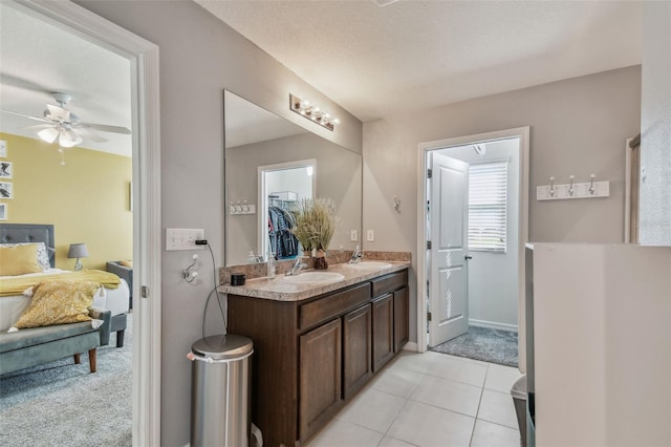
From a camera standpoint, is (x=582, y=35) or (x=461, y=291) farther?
(x=461, y=291)

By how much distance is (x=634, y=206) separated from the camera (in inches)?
90.2

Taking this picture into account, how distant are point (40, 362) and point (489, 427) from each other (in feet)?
11.1

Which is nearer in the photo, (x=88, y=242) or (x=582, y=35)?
(x=582, y=35)

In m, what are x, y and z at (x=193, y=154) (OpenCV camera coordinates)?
(-0.79, -0.38, 1.73)

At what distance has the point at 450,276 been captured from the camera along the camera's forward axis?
3500 mm

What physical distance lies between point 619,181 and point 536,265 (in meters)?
2.43

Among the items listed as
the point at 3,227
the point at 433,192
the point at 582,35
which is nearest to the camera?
the point at 582,35

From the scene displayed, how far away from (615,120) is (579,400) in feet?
8.73

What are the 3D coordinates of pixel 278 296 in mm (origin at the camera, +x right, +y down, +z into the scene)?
(-303, 387, 1659)

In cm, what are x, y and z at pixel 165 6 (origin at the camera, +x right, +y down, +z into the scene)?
(-86, -110, 158)

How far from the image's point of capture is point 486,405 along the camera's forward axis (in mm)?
2221

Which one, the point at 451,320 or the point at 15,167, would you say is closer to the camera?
the point at 451,320

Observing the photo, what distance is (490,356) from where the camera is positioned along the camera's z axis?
307cm

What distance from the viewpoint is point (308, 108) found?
105 inches

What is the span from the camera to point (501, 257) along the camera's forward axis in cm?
390

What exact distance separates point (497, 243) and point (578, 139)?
167cm

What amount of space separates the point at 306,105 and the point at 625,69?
2485 mm

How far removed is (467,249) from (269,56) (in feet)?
9.86

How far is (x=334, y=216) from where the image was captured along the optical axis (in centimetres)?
307

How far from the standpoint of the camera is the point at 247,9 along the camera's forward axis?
1.79m

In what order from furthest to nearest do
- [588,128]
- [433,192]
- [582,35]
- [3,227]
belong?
[3,227]
[433,192]
[588,128]
[582,35]

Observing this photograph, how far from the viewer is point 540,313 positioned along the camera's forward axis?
2.41 feet
